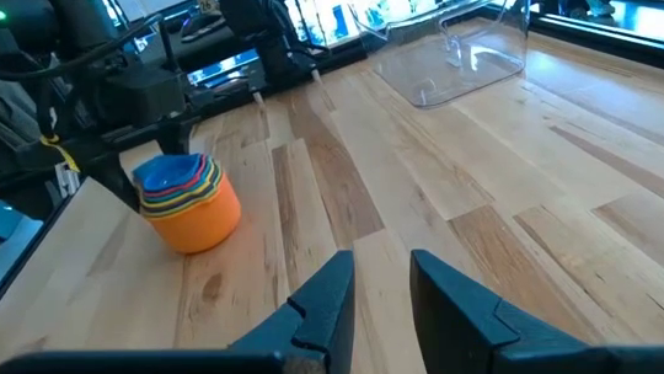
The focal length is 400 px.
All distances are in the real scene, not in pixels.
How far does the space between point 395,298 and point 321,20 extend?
854 millimetres

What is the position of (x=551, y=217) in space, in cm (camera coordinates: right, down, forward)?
(15.7, 2.2, 27.6)

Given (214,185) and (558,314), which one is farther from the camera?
(214,185)

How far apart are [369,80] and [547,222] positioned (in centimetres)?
40.3

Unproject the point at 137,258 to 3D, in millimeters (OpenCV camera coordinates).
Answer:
(-198, 73, 410)

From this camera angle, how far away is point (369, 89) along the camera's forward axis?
584mm

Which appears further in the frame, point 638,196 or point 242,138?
point 242,138

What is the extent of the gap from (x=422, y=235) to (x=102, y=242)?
0.371 metres

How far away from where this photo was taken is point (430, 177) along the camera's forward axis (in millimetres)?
362

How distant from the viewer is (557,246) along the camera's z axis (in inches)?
10.02

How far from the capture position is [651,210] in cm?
25.2

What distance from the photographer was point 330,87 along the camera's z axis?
643mm

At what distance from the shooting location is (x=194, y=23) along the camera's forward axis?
121.1 cm

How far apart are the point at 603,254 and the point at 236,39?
24.80 inches

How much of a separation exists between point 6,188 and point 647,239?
0.907 metres

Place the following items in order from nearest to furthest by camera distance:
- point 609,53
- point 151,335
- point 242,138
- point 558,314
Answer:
point 558,314, point 151,335, point 609,53, point 242,138

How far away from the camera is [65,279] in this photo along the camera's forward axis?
42.2cm

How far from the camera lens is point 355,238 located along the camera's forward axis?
1.078 ft

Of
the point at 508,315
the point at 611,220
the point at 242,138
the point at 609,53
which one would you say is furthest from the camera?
the point at 242,138

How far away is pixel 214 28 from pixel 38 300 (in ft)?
2.890

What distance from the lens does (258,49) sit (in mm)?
682

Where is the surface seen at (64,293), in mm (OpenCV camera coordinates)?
(-267, 107, 403)

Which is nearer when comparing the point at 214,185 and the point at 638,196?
the point at 638,196
